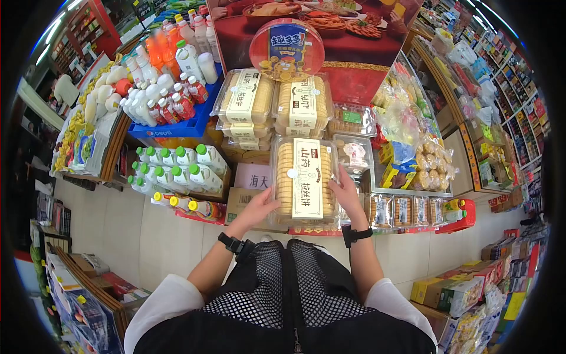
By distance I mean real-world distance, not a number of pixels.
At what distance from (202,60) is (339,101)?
0.660 meters

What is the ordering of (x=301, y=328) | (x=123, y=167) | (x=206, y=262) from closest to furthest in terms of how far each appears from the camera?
1. (x=301, y=328)
2. (x=206, y=262)
3. (x=123, y=167)

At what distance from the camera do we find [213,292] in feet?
1.191

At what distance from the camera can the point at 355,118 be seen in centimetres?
75.9

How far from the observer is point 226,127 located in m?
0.647

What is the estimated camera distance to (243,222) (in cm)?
43.4

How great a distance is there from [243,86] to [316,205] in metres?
0.482

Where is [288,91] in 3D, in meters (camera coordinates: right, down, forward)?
(0.032, -0.309, 0.593)

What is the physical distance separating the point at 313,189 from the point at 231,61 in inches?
25.84

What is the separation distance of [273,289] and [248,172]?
0.782 meters

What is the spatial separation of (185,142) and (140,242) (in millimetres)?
1397

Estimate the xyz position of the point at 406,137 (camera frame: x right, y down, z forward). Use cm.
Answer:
(58.3, -18.6, 66.2)

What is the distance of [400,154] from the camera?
72.4 centimetres

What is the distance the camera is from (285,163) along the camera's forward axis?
541mm

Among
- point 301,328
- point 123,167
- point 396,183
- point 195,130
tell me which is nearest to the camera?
point 301,328

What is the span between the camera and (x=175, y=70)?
682 mm

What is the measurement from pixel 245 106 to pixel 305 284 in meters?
0.530

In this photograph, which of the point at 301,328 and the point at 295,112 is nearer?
the point at 301,328

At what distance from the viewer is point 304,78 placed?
0.576 m

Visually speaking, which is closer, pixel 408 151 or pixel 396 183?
pixel 408 151

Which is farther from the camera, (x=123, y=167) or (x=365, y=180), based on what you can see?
(x=123, y=167)

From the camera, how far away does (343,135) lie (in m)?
0.804

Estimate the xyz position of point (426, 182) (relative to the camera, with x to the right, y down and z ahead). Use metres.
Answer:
(0.738, 0.019, 0.687)
